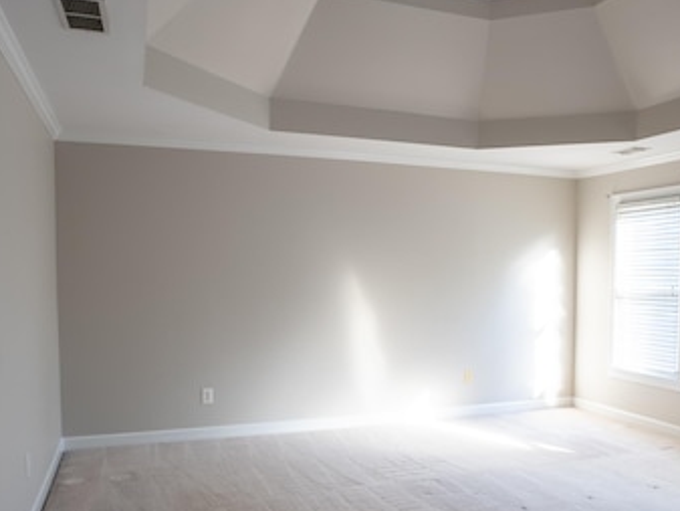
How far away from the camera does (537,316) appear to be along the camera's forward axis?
622 centimetres

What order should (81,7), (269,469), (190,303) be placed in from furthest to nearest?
(190,303)
(269,469)
(81,7)

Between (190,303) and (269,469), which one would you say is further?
(190,303)

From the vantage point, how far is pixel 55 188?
4.91 m

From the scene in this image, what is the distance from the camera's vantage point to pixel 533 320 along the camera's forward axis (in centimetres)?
620

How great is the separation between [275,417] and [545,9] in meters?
3.81

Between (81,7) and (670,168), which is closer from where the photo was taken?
(81,7)

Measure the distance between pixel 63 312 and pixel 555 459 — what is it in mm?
3941

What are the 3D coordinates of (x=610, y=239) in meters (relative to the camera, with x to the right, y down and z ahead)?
(2.64, -0.15, 5.91)

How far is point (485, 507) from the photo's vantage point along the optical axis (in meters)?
3.60

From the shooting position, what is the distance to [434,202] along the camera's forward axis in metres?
5.86

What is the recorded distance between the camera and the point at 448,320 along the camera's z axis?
5880mm

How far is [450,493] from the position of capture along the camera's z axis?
152 inches

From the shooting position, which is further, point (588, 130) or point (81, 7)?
point (588, 130)

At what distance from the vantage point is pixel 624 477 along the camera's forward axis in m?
4.07

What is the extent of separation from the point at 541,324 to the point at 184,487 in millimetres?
3906

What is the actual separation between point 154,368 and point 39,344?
49.0 inches

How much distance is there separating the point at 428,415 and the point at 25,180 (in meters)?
3.94

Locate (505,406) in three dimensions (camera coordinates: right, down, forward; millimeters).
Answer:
(1685, 1543, 6064)

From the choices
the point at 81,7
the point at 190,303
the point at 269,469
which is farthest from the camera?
the point at 190,303

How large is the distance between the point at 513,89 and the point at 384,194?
4.68 feet

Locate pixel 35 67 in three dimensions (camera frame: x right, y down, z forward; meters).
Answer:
(-1.58, -0.96, 3.45)

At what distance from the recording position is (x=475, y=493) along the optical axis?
3838mm
